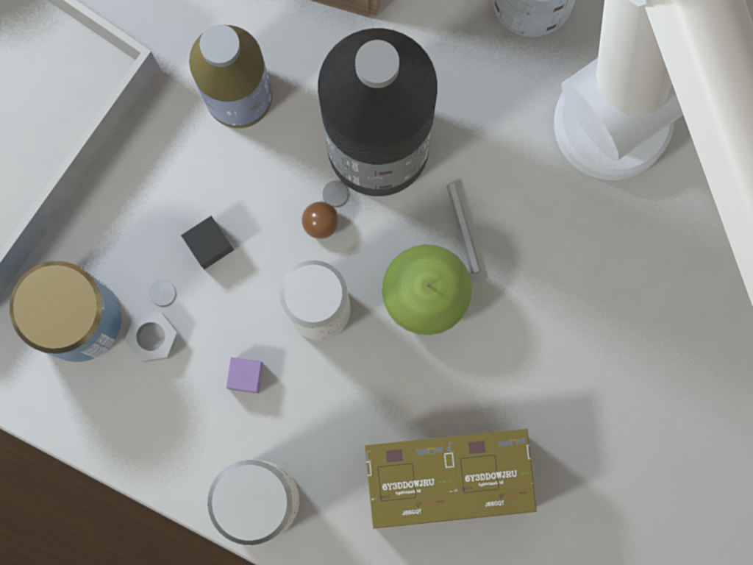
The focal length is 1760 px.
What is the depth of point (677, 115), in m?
1.379
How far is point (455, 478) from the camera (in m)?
1.411
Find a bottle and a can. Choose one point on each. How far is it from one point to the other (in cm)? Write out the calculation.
Bottle: pixel (231, 76), depth ≈ 136.8 cm
Can: pixel (65, 312), depth ≈ 138.8 cm
Gap in the image plane ≈ 22.7 cm
Depth gap = 138.8 - 136.8 = 2.0 cm
Distance = √(gap in the image plane² + depth gap²) = √(22.7² + 2.0²) = 22.8 cm
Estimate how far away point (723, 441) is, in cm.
148.5
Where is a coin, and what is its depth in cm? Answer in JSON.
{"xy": [335, 193], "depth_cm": 150.7}
